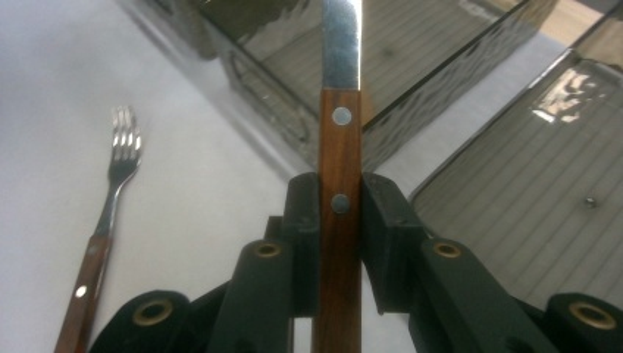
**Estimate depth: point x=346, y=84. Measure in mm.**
Looks like 91 millimetres.

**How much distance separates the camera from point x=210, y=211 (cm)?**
Close to 23.4 centimetres.

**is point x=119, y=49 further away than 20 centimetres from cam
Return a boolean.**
true

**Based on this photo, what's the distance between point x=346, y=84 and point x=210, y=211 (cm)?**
Just about 17.3 centimetres.

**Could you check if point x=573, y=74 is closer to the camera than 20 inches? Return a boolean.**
true

